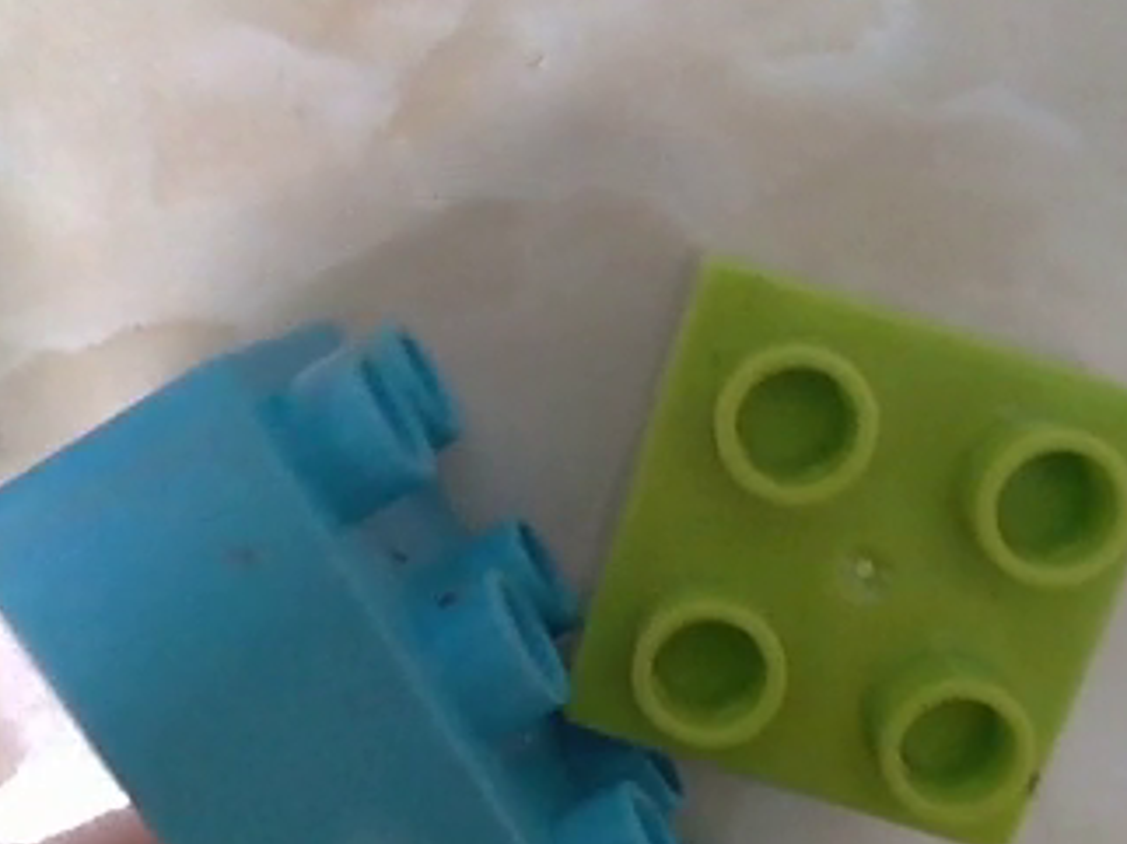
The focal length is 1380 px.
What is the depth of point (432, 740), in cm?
7.7
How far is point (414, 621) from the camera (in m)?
0.081
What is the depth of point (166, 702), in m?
0.077
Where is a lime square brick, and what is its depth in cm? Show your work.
Position in the image: (883, 544)
Edge pixels: (630, 483), (1100, 633)
Span in the image = √((1100 − 630)² + (633 − 483)²) = 493 px
True span ≈ 3.1 cm
Depth = focal length × true span / span in the image = 1380 × 3.1 / 493 = 8.7 cm
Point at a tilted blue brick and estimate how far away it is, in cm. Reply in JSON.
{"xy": [446, 824], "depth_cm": 7.8}
